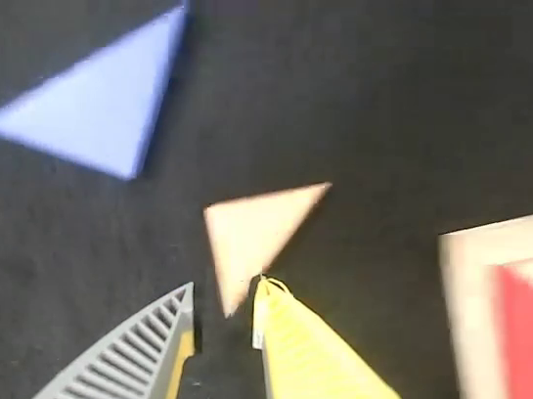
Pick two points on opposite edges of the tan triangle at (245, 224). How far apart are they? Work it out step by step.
Real span ≈ 2.6 cm
Opposite edges: (217, 203), (280, 251)
Span in the image = √((280 − 217)² + (251 − 203)²) = 79 px
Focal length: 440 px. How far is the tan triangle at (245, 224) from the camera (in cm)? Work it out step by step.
Depth = focal length × real span ÷ span in the image = 440 × 2.6 ÷ 79 = 14.5 cm
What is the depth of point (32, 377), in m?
0.159
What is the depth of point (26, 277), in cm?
15.3
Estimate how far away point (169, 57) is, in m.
0.136
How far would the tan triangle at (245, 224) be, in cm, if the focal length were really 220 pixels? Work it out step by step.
Depth = focal length × real span ÷ span in the image = 220 × 2.6 ÷ 79 = 7.2 cm
